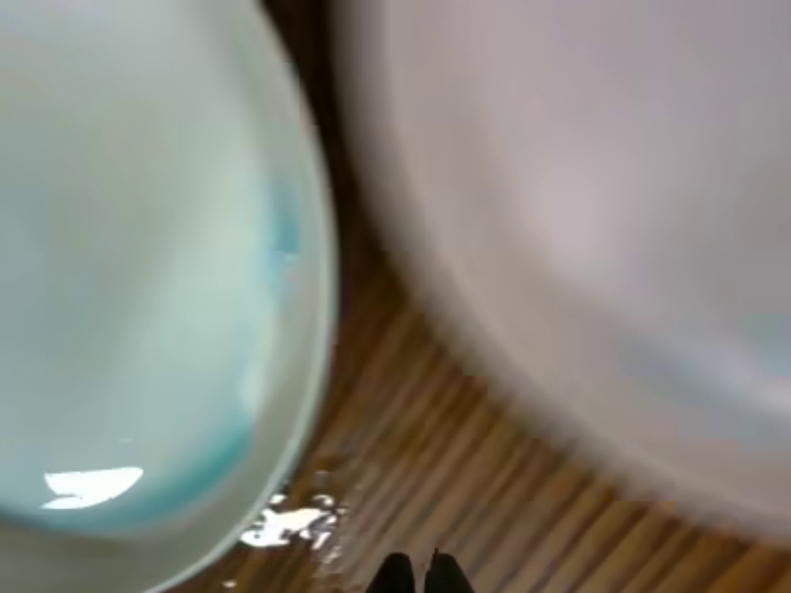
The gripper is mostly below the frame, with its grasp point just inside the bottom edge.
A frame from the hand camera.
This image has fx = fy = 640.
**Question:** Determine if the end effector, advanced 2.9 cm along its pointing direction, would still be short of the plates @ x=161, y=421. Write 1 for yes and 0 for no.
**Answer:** 1

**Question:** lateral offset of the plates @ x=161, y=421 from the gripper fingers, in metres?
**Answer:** 0.068 m to the left

